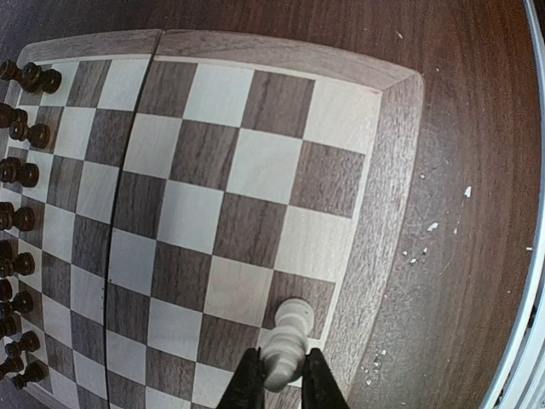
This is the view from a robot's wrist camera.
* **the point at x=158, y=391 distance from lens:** 0.137 metres
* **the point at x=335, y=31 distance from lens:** 0.149 metres
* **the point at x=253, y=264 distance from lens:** 0.131 metres
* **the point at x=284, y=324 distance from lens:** 0.110 metres
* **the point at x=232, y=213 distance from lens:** 0.131 metres
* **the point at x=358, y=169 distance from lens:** 0.127 metres
